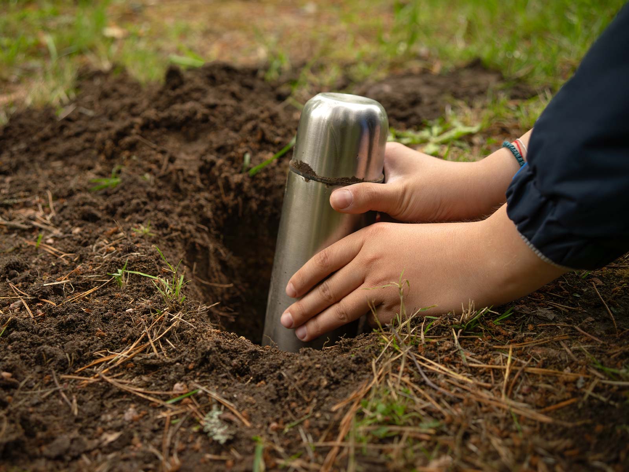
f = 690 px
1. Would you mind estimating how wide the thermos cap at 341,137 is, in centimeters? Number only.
6.7
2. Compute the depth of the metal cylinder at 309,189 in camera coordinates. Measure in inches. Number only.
22.1
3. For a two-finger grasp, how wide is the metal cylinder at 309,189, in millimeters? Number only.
73
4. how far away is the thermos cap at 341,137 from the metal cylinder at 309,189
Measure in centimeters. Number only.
5.4
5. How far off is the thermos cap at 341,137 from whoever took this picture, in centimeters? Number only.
53.4
